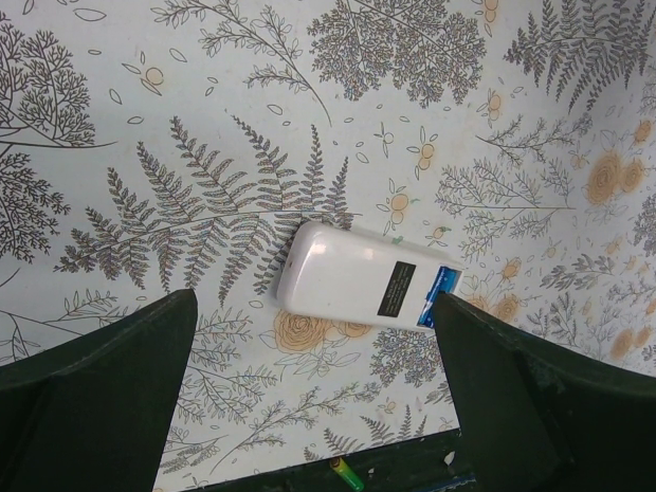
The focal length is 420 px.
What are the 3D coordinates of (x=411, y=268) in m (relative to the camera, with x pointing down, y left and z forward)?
(0.014, -0.052, 0.264)

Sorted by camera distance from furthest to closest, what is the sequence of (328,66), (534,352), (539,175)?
1. (539,175)
2. (328,66)
3. (534,352)

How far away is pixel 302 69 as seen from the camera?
0.213 meters

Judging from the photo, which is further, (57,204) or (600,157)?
(600,157)

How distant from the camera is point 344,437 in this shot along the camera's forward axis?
30.9 centimetres

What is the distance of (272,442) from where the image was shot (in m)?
0.278

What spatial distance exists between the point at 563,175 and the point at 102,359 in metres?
0.350

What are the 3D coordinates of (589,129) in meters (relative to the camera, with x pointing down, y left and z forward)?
(-0.092, -0.207, 0.330)

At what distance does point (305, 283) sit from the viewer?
0.231m

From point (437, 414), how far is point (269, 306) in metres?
0.198

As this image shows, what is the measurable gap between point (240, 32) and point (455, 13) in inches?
5.16

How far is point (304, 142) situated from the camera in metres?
0.226

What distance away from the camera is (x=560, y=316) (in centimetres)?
39.2

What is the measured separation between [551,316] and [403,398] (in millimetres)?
168

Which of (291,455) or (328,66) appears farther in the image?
(291,455)

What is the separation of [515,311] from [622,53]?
0.217 metres

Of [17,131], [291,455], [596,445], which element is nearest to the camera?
[596,445]

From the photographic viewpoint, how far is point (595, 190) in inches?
14.10

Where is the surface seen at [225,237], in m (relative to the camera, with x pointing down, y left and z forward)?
(-0.004, 0.055, 0.221)

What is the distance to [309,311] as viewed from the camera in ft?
0.779

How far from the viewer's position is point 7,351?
0.189 metres

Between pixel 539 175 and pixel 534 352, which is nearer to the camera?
pixel 534 352

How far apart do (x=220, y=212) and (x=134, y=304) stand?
6.4cm
